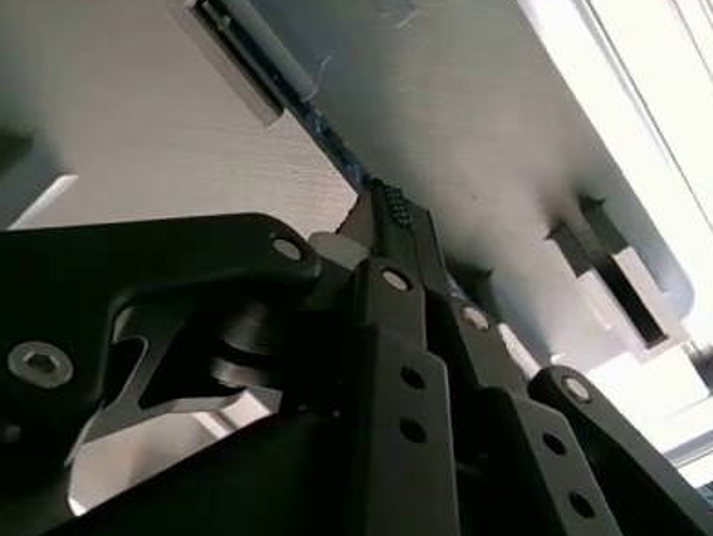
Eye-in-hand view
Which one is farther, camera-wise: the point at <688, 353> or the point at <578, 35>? The point at <688, 353>
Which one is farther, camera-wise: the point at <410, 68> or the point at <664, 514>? The point at <410, 68>
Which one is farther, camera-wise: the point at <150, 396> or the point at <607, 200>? The point at <607, 200>
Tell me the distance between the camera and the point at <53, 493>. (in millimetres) 76 millimetres
